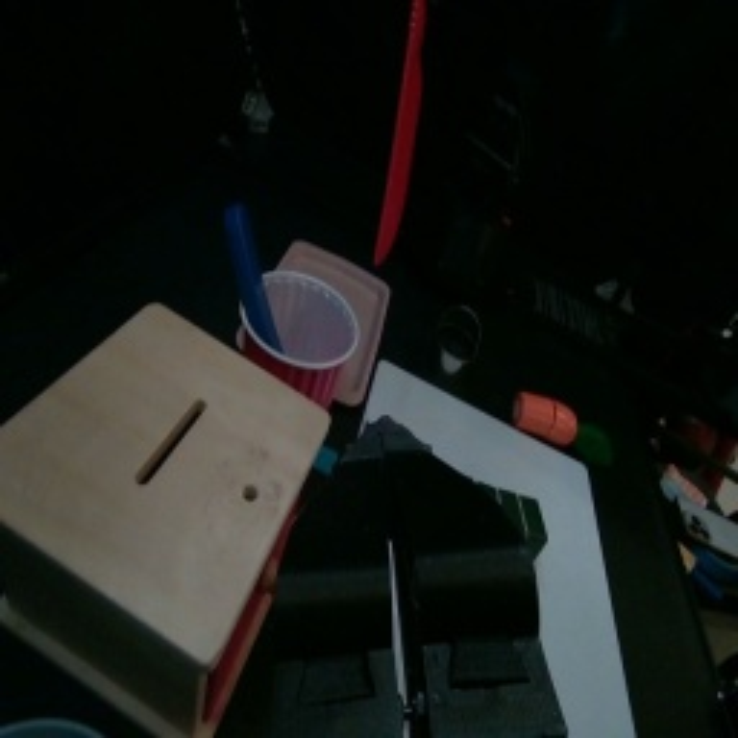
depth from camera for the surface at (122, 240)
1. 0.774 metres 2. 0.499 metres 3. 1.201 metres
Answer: 2
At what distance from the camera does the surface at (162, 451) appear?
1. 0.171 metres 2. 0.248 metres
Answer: 2
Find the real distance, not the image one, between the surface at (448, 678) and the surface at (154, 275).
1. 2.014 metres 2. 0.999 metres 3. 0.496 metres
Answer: 3
